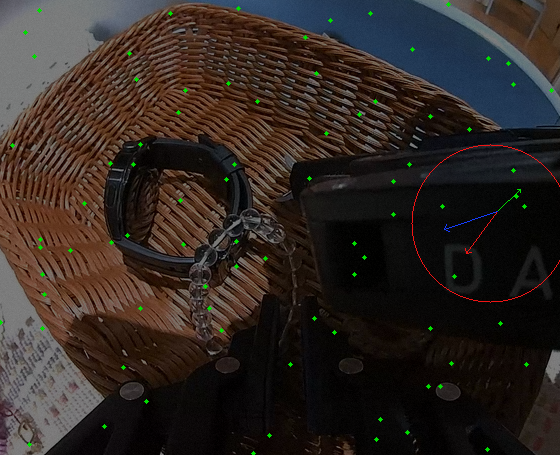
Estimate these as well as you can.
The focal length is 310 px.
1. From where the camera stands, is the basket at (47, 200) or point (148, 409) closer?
Point (148, 409)
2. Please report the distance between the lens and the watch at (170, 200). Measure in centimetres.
~16.0 cm
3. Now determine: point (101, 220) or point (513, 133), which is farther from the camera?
Point (101, 220)
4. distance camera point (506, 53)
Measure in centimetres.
~14.6 cm
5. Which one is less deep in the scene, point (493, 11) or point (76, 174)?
Point (76, 174)
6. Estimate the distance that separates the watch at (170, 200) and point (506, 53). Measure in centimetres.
~23.8 cm
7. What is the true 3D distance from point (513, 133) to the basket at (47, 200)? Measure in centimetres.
~24.8 cm
